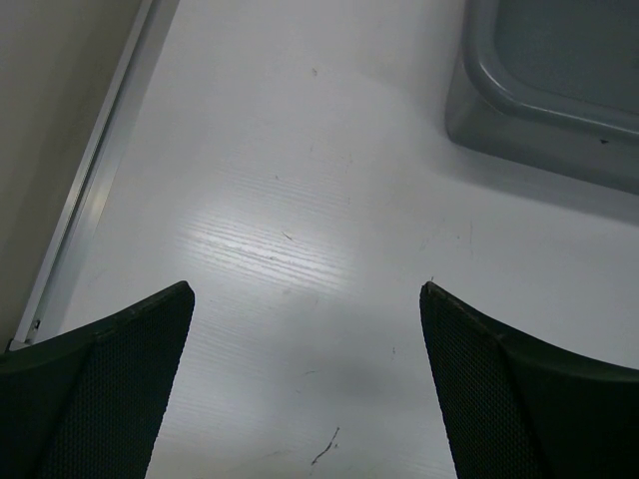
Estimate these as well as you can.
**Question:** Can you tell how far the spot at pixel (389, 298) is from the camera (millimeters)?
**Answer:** 367 mm

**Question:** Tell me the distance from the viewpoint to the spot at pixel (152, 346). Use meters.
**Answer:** 0.113 m

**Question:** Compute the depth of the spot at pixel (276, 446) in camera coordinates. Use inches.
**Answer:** 13.7 in

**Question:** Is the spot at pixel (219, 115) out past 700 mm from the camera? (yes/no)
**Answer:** no

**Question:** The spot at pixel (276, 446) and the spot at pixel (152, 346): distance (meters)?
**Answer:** 0.280 m

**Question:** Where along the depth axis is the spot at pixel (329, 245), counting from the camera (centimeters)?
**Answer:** 37.1 cm

